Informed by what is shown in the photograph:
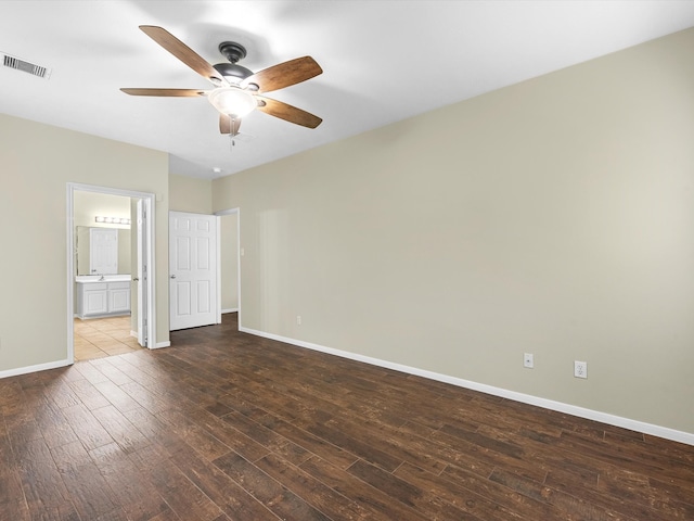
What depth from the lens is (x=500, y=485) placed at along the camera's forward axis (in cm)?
182

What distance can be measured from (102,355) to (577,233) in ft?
18.0

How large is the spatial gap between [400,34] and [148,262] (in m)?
4.23

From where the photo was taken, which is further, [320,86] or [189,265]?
[189,265]

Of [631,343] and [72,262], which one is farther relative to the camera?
[72,262]

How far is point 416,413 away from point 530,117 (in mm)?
2681

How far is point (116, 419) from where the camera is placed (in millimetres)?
2562

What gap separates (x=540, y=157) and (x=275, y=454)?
306 centimetres

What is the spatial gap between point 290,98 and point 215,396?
2.85 m

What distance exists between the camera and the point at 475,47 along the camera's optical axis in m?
2.37

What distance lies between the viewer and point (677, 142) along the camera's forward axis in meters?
2.28

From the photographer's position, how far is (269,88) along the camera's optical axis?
2266 millimetres

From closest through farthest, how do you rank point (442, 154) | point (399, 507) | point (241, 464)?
point (399, 507), point (241, 464), point (442, 154)

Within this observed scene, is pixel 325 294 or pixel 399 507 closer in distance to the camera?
pixel 399 507

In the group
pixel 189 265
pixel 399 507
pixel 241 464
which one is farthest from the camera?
pixel 189 265

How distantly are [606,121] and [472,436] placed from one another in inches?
101

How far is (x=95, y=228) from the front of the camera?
7426 mm

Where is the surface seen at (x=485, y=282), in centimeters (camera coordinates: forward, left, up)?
(308, -130, -21)

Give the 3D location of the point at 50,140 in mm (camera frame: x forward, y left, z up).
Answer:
(3707, 3357, 1356)

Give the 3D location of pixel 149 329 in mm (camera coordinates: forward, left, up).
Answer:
(4539, 2743, -954)

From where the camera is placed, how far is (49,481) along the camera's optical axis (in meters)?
1.86

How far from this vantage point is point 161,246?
463cm

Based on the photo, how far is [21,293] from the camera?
3.53m
